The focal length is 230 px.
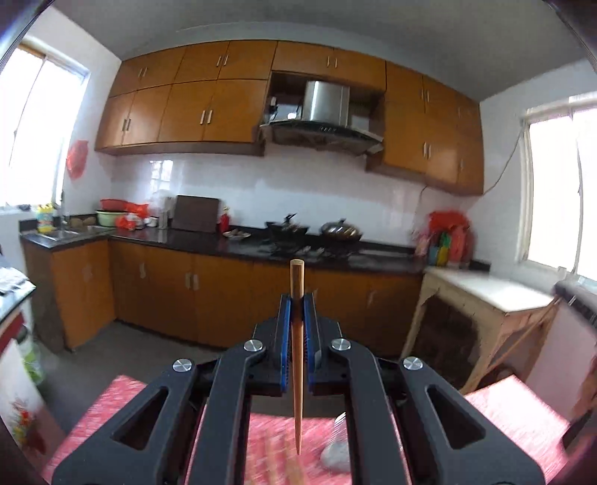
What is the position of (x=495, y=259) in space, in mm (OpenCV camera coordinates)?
(1660, 143, 1397)

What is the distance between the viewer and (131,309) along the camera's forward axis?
1.366 metres

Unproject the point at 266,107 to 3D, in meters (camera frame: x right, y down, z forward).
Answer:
(-0.232, -0.986, 1.469)

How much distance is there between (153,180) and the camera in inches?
70.42

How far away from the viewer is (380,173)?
1.844 metres

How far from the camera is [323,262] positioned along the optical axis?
1.402 metres

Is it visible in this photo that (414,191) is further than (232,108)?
Yes

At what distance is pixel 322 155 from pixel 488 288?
1.588 metres

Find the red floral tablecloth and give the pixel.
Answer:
[522,418]

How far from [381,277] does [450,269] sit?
0.603 m

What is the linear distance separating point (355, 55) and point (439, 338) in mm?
2132

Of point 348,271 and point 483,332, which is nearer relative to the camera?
point 483,332

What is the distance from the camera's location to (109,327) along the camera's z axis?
125.8 cm

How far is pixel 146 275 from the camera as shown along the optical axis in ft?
4.353

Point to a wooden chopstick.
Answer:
(297, 392)

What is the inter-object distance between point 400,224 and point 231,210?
149.6 cm

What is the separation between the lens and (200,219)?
70.05 inches

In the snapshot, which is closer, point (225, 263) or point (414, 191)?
point (225, 263)

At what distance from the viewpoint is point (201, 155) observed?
5.869ft
